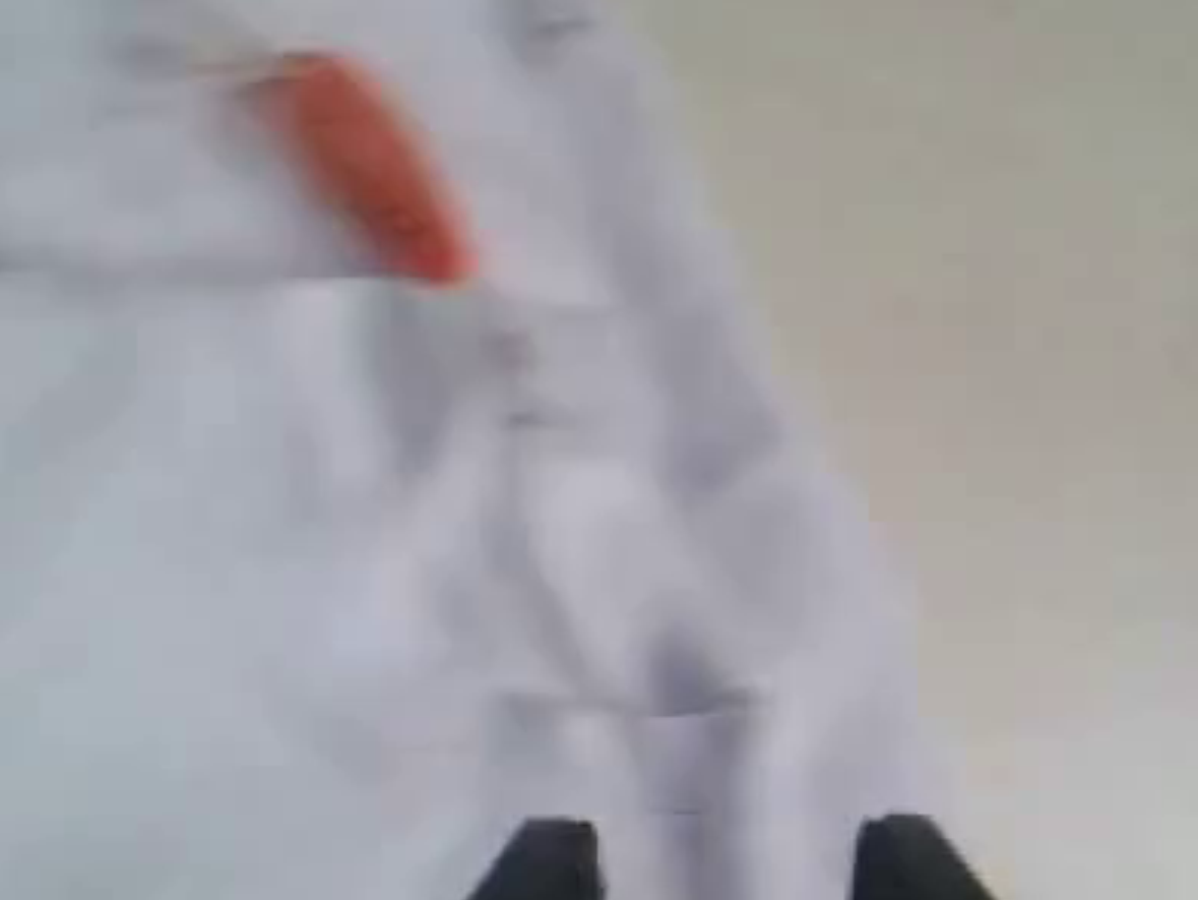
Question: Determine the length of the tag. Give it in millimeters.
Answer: 51

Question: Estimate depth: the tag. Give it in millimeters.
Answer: 273

